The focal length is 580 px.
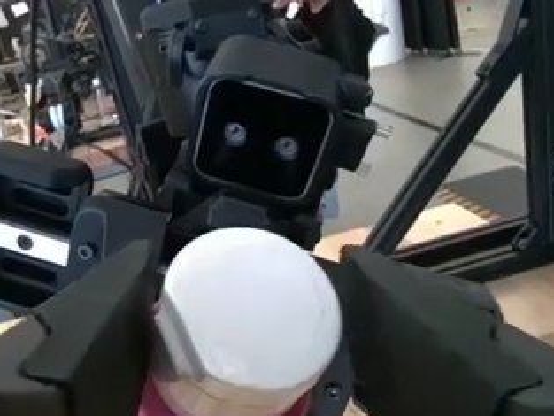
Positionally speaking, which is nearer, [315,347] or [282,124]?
[315,347]

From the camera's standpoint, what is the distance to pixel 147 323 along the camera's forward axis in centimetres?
9.1

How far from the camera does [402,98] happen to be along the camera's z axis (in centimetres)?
447.5

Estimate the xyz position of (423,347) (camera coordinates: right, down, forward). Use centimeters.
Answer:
(1.9, 1.8, 7.8)

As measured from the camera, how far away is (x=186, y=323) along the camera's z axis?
0.274 feet

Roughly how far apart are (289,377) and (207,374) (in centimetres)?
1.2

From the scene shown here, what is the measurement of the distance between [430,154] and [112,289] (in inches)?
18.89

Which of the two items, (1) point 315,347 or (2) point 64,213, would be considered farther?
(2) point 64,213

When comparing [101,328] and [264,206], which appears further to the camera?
[264,206]

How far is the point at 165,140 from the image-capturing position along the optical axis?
0.291m

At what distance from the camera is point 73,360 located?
6.2 cm

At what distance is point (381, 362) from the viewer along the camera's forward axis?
0.091 m

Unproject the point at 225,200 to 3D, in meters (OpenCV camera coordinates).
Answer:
(-0.019, -0.003, 0.209)

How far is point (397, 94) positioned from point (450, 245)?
13.670ft

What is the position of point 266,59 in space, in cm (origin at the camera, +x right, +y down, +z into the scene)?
(-0.4, -5.2, 20.0)

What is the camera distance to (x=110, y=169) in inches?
57.03

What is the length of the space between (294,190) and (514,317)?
0.384 meters

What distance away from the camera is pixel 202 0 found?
0.796 ft

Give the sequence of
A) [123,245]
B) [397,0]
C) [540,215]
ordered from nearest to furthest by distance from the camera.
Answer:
1. [123,245]
2. [540,215]
3. [397,0]

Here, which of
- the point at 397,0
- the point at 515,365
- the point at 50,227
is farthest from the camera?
the point at 397,0

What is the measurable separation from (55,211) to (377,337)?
146 mm

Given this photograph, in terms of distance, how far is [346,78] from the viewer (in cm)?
21.0
